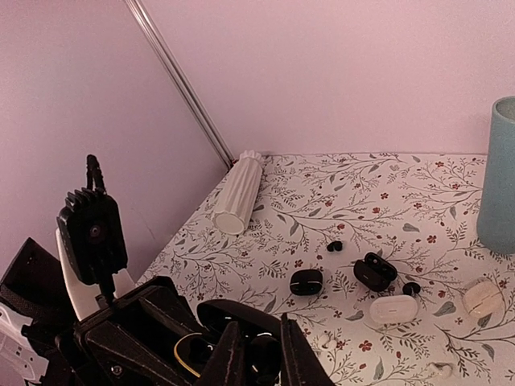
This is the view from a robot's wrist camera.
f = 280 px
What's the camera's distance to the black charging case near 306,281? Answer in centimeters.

41.1 cm

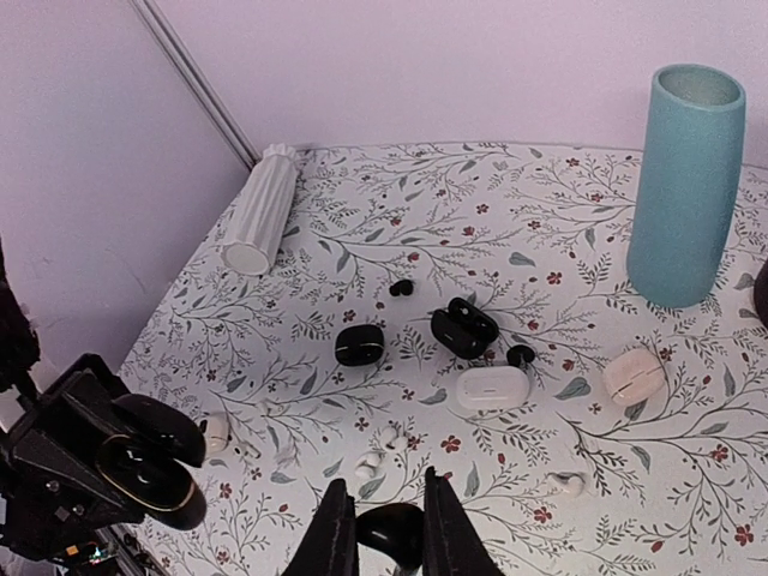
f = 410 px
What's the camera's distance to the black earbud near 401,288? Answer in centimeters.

46.3 cm

